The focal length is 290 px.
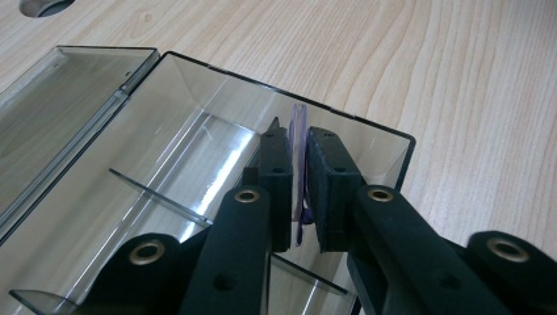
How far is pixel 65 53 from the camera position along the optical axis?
0.691ft

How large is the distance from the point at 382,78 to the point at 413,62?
0.026 meters

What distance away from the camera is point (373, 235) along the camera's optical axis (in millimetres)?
65

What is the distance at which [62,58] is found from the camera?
20.9 cm

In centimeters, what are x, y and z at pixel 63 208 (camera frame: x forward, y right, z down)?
(12.8, -9.8, 2.3)

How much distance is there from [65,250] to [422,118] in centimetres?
20.7

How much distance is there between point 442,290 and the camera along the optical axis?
0.048 meters

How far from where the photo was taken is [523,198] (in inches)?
5.63

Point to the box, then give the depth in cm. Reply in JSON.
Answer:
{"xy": [199, 85], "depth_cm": 15.4}

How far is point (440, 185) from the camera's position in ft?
0.489

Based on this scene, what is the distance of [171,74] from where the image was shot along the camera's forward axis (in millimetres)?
148

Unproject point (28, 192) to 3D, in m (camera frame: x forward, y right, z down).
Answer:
(0.110, -0.097, 0.013)

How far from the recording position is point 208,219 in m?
0.145

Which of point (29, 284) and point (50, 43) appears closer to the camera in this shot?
point (29, 284)

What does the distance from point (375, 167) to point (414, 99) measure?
0.215 feet

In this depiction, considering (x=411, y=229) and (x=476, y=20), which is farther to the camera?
(x=476, y=20)

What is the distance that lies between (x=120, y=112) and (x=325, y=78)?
122 mm

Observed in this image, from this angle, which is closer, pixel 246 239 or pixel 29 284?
pixel 246 239

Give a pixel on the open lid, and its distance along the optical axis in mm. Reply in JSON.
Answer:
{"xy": [58, 99], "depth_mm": 192}
